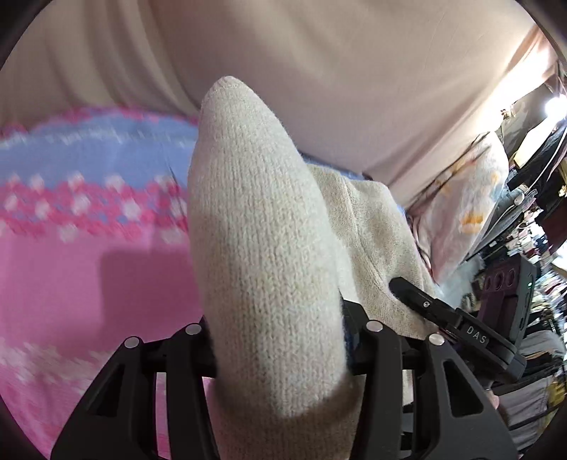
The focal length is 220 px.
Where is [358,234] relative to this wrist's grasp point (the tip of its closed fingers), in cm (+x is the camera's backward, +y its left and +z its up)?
(-5.4, -6.7, 3.2)

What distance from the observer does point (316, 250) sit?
7.9 centimetres

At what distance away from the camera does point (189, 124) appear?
45.9 cm

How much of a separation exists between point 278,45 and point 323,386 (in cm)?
41.9

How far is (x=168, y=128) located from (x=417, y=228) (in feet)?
2.86

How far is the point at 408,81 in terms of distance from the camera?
1.075ft

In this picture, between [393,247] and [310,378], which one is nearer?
[310,378]

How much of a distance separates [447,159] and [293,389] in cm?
82.3

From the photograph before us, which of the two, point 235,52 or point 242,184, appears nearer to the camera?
point 242,184

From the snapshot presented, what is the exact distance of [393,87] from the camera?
1.142 feet

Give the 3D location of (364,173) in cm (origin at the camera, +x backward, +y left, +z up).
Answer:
(-63.9, -25.8, 18.3)

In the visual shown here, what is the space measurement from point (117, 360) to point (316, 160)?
61.3 cm

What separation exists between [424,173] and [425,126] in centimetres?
22.3

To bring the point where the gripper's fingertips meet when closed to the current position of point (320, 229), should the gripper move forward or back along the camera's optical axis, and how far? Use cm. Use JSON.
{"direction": "back", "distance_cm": 4.6}

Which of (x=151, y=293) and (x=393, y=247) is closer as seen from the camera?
(x=393, y=247)

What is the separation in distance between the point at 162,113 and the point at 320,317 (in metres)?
0.58

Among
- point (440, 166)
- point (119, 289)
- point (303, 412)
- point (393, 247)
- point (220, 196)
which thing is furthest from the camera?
point (440, 166)

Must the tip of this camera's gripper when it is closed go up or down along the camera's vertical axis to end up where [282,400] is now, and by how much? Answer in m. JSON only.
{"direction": "down", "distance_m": 0.023}

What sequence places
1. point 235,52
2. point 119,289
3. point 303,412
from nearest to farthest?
point 303,412
point 119,289
point 235,52

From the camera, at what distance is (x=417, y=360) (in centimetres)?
6.2

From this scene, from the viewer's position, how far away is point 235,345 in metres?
0.07

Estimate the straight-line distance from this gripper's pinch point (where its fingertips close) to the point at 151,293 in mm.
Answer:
224

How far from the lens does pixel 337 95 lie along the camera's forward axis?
37.5 centimetres

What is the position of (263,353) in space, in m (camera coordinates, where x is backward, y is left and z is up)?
(-0.063, 0.006, -0.040)

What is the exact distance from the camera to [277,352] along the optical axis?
0.06 metres

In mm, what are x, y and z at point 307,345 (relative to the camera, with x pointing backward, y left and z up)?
(-66, -8, -38)

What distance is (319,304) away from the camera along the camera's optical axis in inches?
2.89
